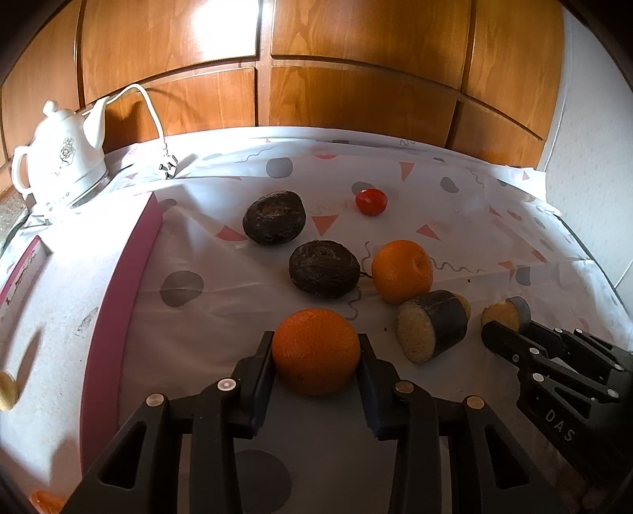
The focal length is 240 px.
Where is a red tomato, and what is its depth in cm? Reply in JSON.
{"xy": [370, 200], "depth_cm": 21.8}
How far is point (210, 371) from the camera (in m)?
0.104
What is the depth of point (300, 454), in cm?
8.2
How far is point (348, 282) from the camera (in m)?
0.142
